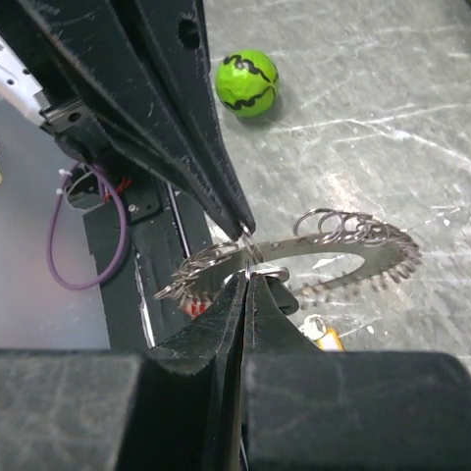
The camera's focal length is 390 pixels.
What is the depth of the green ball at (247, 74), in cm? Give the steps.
Real size: about 8.0 cm
Opposite edges: (247, 49), (247, 117)
Size in pixels = 117 - 49 = 68 px
Depth = focal length * real size / size in pixels = 390 * 8.0 / 68 = 45.9 cm
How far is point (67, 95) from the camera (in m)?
0.167
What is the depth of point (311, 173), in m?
0.477
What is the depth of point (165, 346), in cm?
8.0
